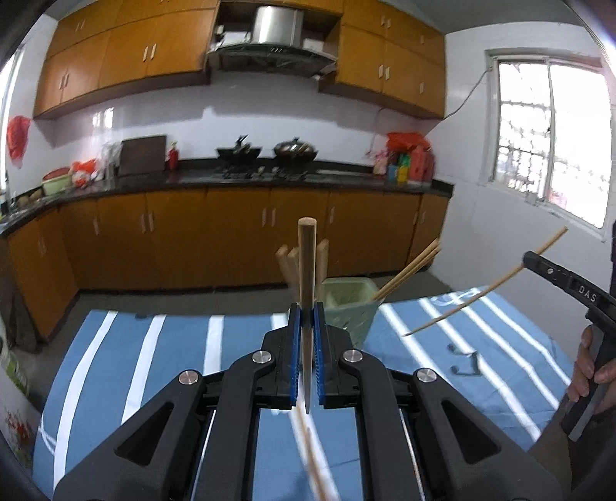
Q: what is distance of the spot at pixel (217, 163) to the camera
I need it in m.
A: 1.68 m
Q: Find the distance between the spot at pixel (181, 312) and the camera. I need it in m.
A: 1.32 m
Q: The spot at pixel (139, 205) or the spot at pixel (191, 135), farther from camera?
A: The spot at pixel (191, 135)
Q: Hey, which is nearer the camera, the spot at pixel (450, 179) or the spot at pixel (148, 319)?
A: The spot at pixel (148, 319)
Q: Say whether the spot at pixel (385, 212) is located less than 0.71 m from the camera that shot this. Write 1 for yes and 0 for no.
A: 0
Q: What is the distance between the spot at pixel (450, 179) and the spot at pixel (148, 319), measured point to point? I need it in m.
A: 2.27 m
